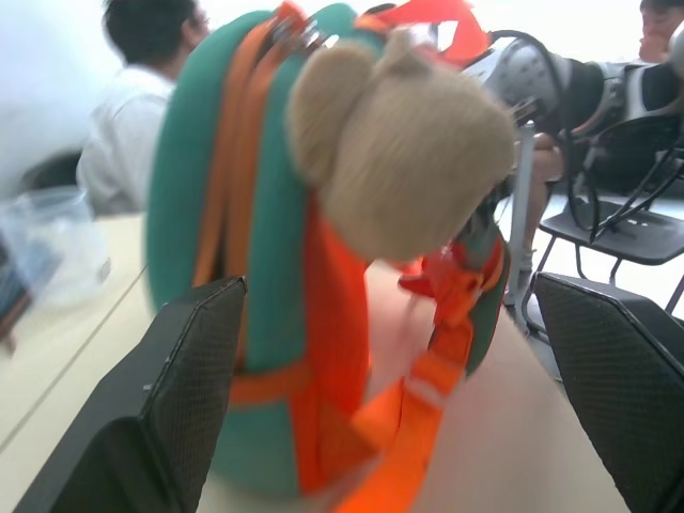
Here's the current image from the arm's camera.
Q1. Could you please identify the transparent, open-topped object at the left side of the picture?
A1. It appears to be a clear plastic container.

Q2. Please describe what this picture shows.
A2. The picture shows a green backpack with orange straps and a light brown plush attached to it, seen between two dark gripper fingers, with people and a black chair in the background.

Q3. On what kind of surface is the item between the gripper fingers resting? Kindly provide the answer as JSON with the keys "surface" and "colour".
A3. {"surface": "table", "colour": "light beige"}

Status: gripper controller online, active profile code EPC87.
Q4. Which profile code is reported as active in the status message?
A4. The active profile code is EPC87.

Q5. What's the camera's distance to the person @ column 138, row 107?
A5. ~82.5 cm

